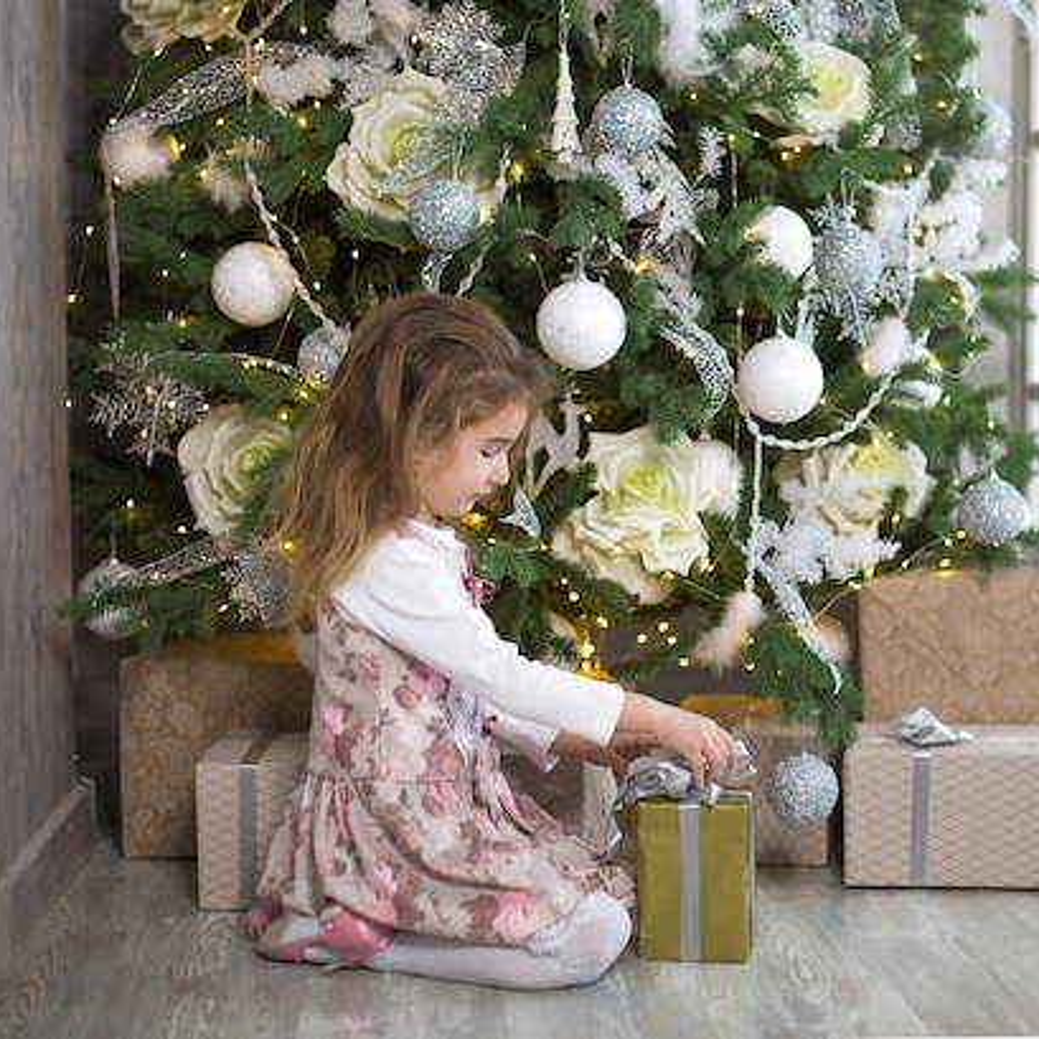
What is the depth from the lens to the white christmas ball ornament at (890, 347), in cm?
362.7
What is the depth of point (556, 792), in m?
3.502
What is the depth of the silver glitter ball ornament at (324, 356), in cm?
333.0
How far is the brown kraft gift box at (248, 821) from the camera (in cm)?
330.7
